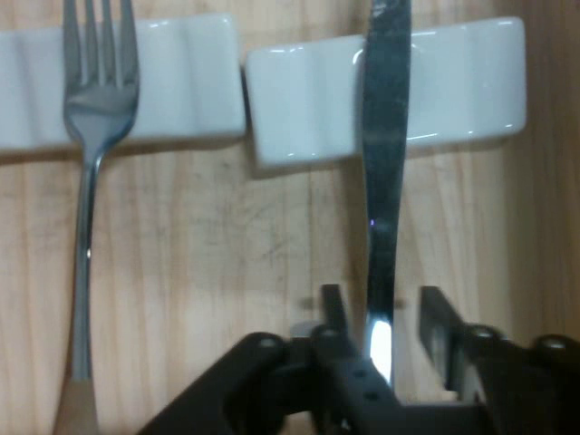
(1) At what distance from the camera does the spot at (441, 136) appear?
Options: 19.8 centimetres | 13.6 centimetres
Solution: 19.8 centimetres
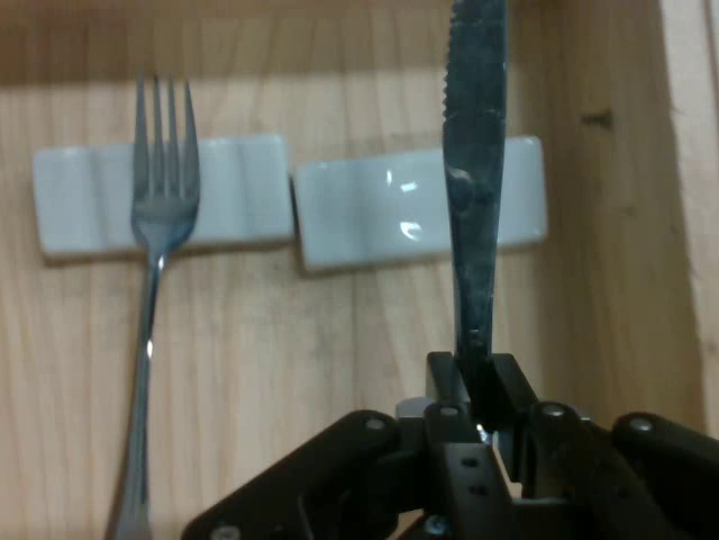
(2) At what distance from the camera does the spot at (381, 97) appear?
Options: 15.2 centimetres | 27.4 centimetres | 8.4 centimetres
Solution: 27.4 centimetres
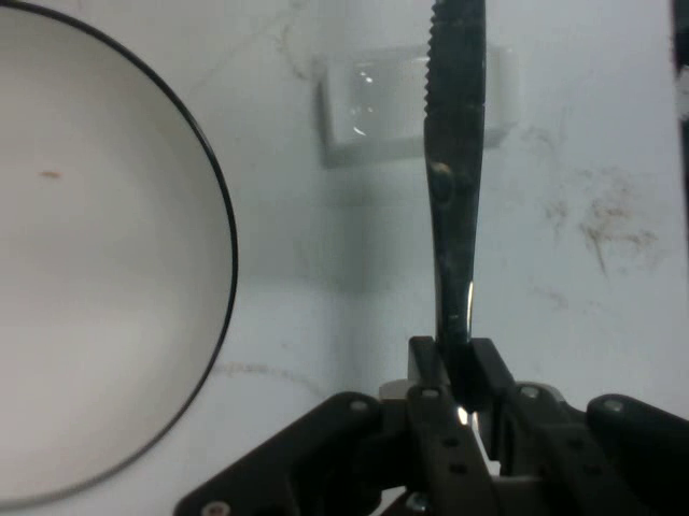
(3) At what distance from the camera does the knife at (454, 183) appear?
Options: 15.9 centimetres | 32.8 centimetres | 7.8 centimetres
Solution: 15.9 centimetres
